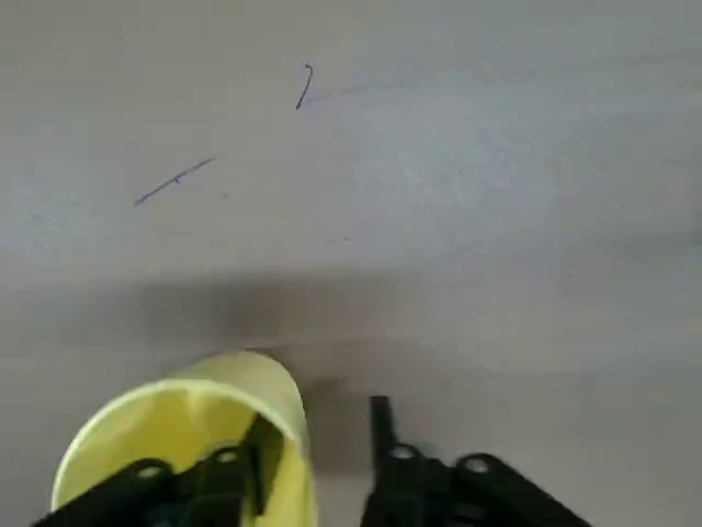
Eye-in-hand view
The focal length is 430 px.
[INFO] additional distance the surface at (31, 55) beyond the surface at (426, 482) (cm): 9.6
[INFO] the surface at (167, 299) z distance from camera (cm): 20.1
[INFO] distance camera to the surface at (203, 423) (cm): 19.8
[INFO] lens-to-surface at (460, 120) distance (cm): 19.2
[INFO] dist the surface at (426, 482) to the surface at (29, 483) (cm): 21.7
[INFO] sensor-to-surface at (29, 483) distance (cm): 21.0
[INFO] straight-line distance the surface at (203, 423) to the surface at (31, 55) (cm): 18.7
